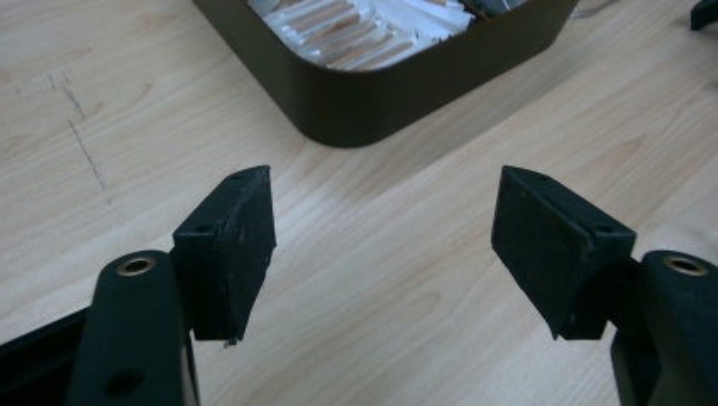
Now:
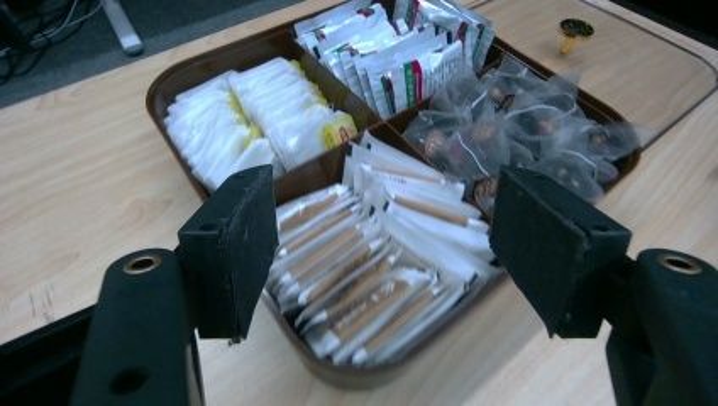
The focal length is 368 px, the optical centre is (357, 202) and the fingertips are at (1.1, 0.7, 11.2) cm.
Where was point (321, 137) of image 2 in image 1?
out of view
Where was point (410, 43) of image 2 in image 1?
out of view
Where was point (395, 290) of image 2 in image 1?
[379, 38]
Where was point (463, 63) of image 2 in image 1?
out of view
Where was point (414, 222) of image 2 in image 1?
[398, 0]
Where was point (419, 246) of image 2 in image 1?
[401, 16]
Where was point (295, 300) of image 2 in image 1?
[293, 42]
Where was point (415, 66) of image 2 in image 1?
out of view
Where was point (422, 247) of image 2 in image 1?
[404, 17]
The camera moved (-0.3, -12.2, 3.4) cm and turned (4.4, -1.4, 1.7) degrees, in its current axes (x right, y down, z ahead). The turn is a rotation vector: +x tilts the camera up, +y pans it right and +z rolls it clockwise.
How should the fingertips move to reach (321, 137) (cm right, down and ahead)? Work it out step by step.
In image 1: out of view, so can't triangulate
Depth ≈ 26.7 cm
Right of the camera = (x - centre x) × depth / focal length = (321 - 357) × 26.7 / 368 = -2.6 cm
Down from the camera = (y - centre y) × depth / focal length = (137 - 202) × 26.7 / 368 = -4.7 cm
From the fingertips = (right, down, depth) - fingertips = (-2.6, -4.7, 26.7) - (1.1, 0.7, 11.2) = (-3.7, -5.4, 15.5) cm
Between the fingers? no
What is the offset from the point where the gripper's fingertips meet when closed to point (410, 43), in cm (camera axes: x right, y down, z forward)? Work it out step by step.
In image 1: out of view, so can't triangulate
Depth ≈ 28.6 cm
Right of the camera ≈ 4.2 cm
Down from the camera ≈ -12.5 cm
From the fingertips = (right, down, depth) - fingertips = (4.2, -12.5, 28.6) - (1.1, 0.7, 11.2) = (3.1, -13.2, 17.4) cm
Between the fingers? no
